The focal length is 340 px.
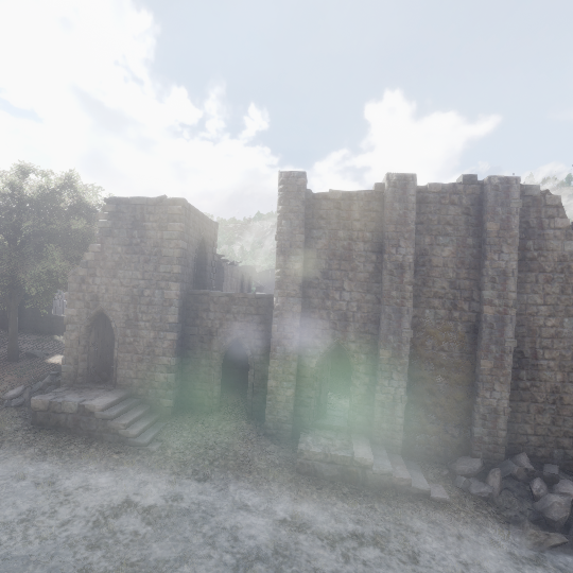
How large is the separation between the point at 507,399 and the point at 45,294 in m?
29.3

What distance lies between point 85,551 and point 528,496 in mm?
15804

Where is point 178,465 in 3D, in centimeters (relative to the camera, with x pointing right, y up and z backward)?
(-440, -729, -1351)

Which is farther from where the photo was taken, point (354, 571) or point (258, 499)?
point (258, 499)

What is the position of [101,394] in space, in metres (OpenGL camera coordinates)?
(-8.97, -5.21, -16.03)

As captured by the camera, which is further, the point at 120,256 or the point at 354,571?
the point at 120,256

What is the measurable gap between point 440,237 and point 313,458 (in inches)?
440

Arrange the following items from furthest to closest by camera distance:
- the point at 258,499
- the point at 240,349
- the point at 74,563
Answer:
the point at 240,349 → the point at 258,499 → the point at 74,563

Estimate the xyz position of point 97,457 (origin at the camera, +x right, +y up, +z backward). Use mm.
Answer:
(-7667, -6928, -13327)

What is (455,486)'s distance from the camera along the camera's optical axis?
13972 mm

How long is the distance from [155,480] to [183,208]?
12038 mm

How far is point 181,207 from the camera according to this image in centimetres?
1685

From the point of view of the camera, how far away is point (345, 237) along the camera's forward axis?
16.2 m

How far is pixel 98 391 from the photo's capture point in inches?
649

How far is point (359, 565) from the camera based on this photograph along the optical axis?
10.2 metres

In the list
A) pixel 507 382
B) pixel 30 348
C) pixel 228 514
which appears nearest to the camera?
pixel 228 514

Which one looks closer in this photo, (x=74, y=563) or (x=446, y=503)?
(x=74, y=563)

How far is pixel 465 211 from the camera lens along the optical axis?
1559 centimetres

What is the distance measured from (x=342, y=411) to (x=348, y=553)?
8.25 m

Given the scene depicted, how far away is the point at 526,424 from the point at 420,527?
706cm

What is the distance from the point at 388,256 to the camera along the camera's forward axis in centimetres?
1555

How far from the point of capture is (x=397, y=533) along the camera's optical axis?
1148 cm

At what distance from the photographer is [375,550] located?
35.2ft
